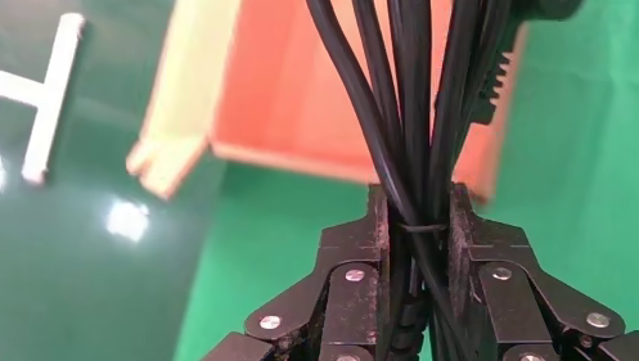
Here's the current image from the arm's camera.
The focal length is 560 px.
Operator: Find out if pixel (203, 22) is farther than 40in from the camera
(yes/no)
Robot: No
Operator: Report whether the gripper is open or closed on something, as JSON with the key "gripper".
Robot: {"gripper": "closed"}
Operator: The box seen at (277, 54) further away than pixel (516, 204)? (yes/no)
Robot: Yes
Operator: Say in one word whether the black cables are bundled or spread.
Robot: Bundled
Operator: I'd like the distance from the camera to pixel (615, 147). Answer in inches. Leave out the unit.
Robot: 11.6
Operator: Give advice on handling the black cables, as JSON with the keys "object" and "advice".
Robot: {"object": "black cables", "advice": "Grip them firmly but without crushing, and avoid sharp bends or snagging while moving them."}
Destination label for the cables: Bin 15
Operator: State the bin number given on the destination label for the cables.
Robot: The cables should go in bin 15.
